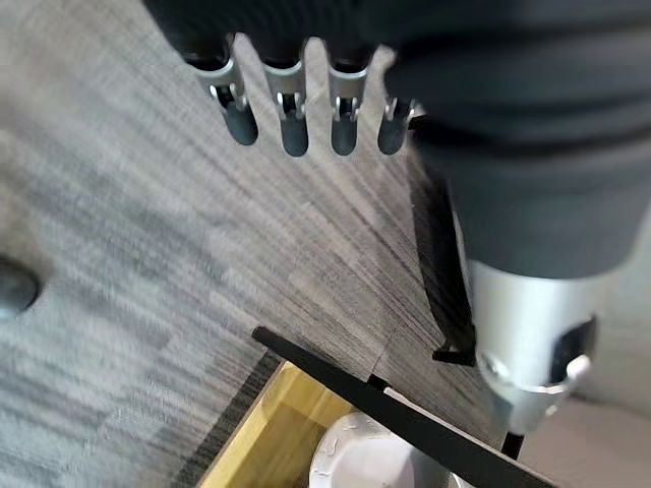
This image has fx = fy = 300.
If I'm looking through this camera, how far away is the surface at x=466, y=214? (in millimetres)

approximately 65 millimetres

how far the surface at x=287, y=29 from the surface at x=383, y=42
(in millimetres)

approximately 24 millimetres

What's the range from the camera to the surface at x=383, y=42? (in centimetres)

approximately 6.2 centimetres

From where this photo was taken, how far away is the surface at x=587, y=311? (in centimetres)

approximately 7.5 centimetres

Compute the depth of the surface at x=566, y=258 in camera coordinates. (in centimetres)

approximately 6.2 centimetres

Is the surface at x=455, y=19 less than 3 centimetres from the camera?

nope

